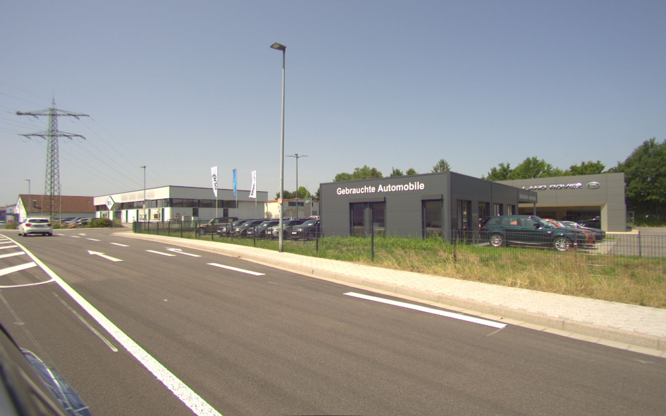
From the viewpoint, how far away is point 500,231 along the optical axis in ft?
60.3

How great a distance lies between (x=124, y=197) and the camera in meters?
74.6

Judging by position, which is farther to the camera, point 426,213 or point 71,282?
point 426,213

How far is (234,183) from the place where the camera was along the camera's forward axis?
4542 centimetres

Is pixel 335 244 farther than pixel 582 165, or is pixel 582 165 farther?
pixel 582 165

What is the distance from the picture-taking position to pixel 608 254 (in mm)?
17258

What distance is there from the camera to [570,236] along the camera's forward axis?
15954 millimetres

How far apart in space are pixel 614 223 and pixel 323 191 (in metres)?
35.2

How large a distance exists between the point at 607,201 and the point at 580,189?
279 cm

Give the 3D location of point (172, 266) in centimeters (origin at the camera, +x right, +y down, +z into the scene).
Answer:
(-515, 192, 1149)

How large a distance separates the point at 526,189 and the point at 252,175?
119ft

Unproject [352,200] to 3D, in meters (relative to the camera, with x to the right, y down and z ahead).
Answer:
(1.66, -0.41, 22.98)

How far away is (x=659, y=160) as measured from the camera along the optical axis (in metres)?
62.9

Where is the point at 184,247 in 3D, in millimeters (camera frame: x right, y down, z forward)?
(-7867, 2172, 19030)

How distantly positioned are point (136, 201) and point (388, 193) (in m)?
64.8

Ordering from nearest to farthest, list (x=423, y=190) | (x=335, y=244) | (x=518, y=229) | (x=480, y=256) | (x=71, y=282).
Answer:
(x=71, y=282) < (x=480, y=256) < (x=518, y=229) < (x=423, y=190) < (x=335, y=244)

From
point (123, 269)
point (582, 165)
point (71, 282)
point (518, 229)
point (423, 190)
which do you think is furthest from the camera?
point (582, 165)

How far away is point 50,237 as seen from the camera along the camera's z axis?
2569cm

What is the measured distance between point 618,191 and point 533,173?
3998 centimetres

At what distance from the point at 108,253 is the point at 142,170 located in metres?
29.1

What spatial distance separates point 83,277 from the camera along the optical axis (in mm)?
9051

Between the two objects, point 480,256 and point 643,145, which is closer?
point 480,256

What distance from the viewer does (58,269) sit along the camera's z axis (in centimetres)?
1059
